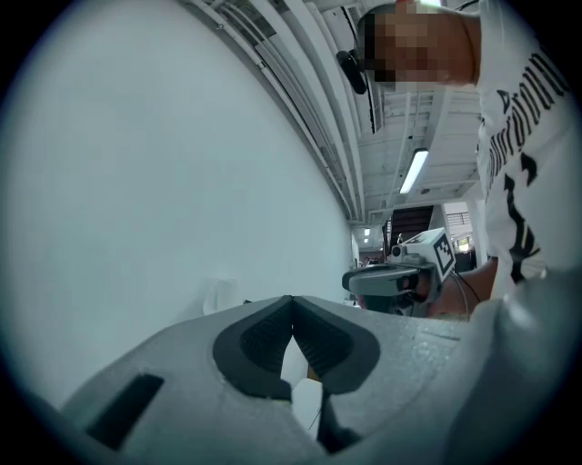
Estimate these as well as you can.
Query: Depth estimate for point [311, 312], please. In inches, please.
Result: 3.4 inches
Query: What distance separates point [220, 213] from the camera, in inches?
Result: 18.6 inches
Query: If I'm looking through this camera, how far away is point [272, 255], in inches?
Result: 28.7 inches
Query: What's the distance to point [401, 301] from the camera position, in inches?
Result: 6.5 inches
Query: So how far away from us is point [231, 119] in this picture, in inches?
Result: 20.2 inches
